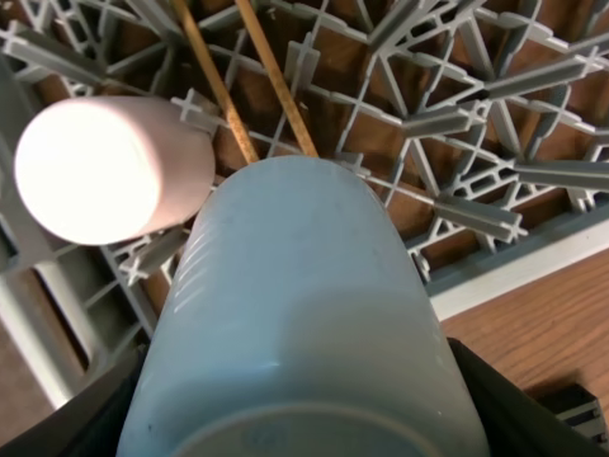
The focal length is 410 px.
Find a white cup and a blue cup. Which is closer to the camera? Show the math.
White cup: pixel (102, 172), depth ≈ 15.5 cm
Blue cup: pixel (303, 319), depth ≈ 6.4 cm
Comparison: 6.4 < 15.5
Closer to the camera: blue cup
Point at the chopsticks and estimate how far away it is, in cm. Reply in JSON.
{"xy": [221, 89], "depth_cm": 23.2}
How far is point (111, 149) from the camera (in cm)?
15.4
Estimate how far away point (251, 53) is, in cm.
23.8
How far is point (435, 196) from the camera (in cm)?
25.1
